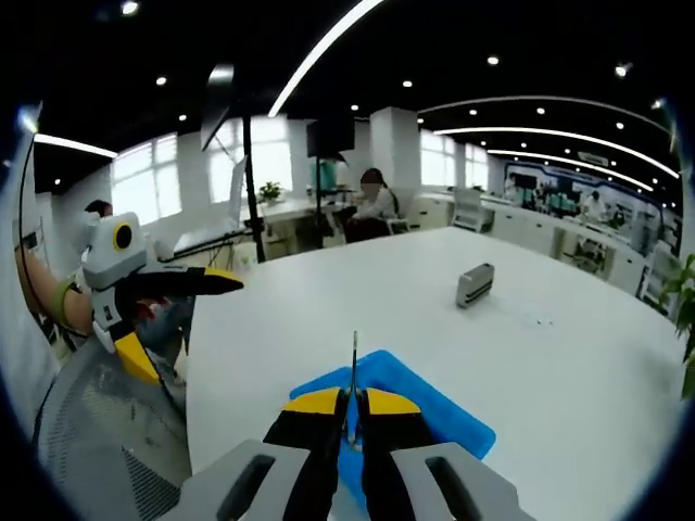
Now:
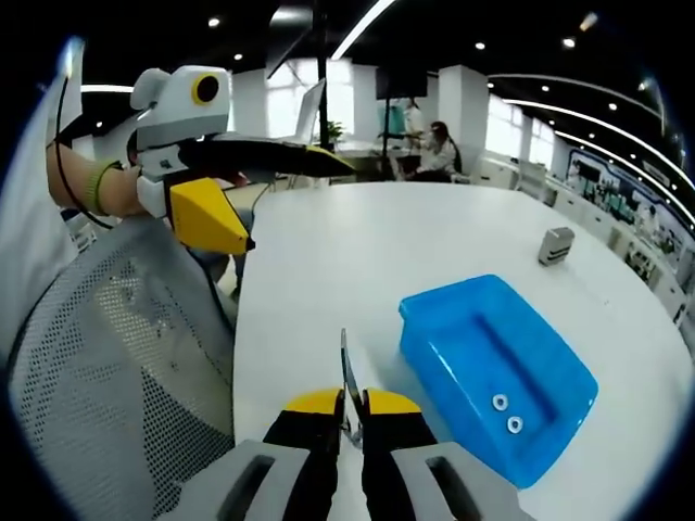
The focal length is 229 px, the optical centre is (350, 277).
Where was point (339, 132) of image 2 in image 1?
[277, 193]
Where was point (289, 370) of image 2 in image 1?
[228, 444]
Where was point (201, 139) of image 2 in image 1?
[128, 275]
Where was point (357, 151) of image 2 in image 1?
[294, 212]
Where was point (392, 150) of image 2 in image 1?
[327, 206]
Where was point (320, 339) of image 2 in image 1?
[248, 419]
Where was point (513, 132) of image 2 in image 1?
[446, 162]
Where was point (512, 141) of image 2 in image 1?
[446, 171]
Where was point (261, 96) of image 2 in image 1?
[203, 159]
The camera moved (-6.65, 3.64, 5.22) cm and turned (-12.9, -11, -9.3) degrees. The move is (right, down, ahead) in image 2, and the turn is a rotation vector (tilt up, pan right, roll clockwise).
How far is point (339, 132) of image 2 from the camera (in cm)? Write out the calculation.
Same point in image 1: (277, 193)
Lens distortion: too large to triangulate
Depth by eye ≈ 268.5 cm
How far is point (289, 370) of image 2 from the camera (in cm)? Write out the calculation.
Same point in image 1: (228, 444)
Lens distortion: too large to triangulate
Depth by eye ≈ 18.0 cm
